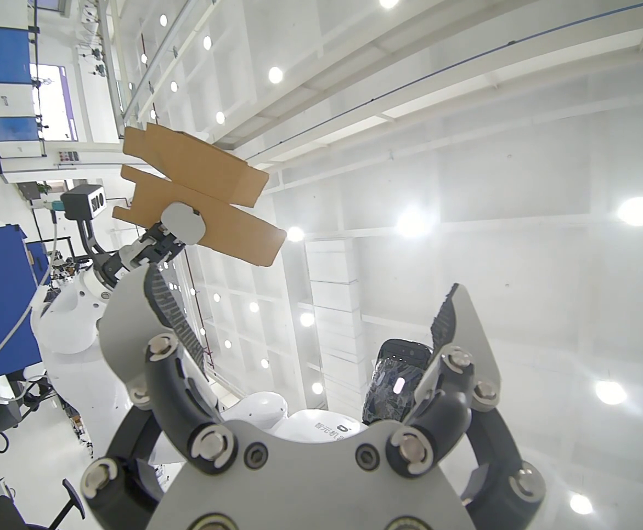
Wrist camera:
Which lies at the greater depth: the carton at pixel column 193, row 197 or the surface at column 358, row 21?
The surface at column 358, row 21, it's more distant.
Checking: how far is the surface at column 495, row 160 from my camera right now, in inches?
That's 165.4in.
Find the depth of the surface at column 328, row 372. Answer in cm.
It's roughly 632.4cm from the lens.
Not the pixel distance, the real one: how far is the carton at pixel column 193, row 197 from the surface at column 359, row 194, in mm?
It's about 5549mm.
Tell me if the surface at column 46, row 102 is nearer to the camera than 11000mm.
Yep.
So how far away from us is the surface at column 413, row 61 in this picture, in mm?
Its depth is about 4205mm.
